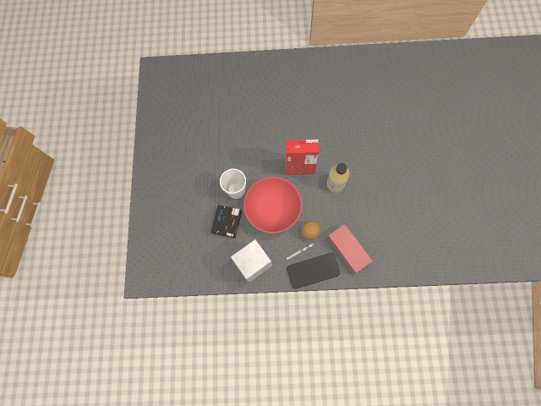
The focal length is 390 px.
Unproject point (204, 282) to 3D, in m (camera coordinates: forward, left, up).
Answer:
(1.143, 0.194, -0.237)

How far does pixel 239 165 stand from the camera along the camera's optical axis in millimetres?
1247

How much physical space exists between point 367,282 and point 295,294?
0.65 meters

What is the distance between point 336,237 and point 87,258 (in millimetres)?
1260

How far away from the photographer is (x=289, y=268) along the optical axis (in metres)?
1.14

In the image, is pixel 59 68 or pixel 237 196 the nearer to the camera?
pixel 237 196

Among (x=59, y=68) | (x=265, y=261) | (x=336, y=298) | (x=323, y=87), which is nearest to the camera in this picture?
(x=265, y=261)

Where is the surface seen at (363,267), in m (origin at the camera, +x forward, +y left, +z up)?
(1.103, -0.265, -0.185)

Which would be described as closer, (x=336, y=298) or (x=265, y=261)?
(x=265, y=261)

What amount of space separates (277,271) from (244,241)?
0.447 ft

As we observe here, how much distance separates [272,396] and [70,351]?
2.967 feet

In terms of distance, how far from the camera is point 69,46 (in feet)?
7.07

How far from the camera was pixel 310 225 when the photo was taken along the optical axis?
1.12m

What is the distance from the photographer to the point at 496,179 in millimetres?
1202

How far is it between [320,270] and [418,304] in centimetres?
79.3

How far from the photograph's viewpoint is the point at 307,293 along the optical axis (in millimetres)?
1727

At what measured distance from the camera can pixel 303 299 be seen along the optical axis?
172.0cm

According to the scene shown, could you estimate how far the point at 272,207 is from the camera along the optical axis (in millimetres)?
1198

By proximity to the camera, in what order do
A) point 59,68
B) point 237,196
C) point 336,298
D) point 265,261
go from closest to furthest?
1. point 265,261
2. point 237,196
3. point 336,298
4. point 59,68

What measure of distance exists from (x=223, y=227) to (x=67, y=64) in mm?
1607

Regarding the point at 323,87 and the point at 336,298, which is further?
the point at 336,298

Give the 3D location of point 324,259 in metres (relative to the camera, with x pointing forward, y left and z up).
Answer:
(1.142, -0.159, -0.167)

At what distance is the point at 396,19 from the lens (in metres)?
1.94
